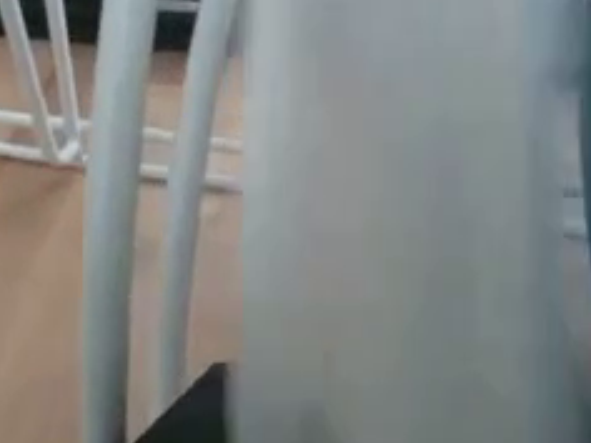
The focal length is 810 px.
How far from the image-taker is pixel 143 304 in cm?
26.0

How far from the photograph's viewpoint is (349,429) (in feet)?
0.212

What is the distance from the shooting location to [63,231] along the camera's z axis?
28.7cm

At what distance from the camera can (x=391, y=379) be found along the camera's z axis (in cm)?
6.2

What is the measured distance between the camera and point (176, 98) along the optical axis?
14.18 inches

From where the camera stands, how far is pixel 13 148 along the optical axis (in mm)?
318

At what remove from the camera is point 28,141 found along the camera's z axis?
0.326 metres
